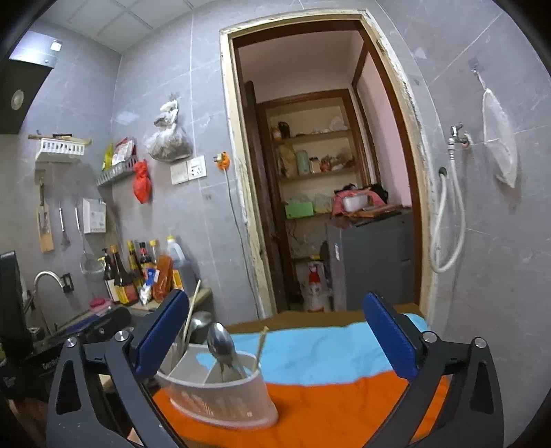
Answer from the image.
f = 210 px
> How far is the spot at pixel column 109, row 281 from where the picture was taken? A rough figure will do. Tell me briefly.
Depth: 28 in.
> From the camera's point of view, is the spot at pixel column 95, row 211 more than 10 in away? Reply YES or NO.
YES
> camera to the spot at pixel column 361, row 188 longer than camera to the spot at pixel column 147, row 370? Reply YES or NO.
YES
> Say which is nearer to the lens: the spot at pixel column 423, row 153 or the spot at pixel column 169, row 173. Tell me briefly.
Should be the spot at pixel column 423, row 153.
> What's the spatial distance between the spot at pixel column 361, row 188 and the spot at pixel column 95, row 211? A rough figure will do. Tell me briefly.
74 in or so.
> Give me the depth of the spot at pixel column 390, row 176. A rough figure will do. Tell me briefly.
About 55 in.
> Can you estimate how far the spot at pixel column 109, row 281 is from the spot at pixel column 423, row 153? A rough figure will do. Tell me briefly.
Around 55 in, point to point.
